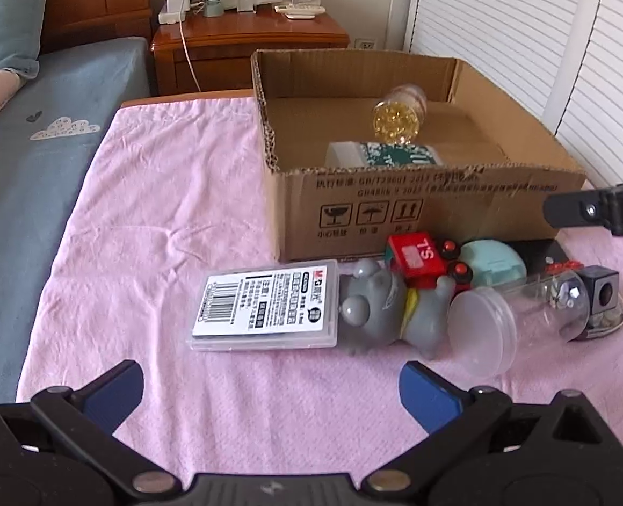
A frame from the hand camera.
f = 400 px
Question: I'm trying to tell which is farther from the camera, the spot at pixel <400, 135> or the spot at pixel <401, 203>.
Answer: The spot at pixel <400, 135> is the farther one.

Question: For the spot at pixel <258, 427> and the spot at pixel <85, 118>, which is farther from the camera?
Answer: The spot at pixel <85, 118> is the farther one.

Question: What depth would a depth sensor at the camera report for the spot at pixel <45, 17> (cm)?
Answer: I'd estimate 77.4 centimeters.

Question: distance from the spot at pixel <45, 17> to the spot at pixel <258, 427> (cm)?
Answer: Looks like 117.0 centimeters.

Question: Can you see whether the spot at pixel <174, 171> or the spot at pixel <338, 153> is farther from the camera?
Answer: My answer is the spot at pixel <174, 171>.

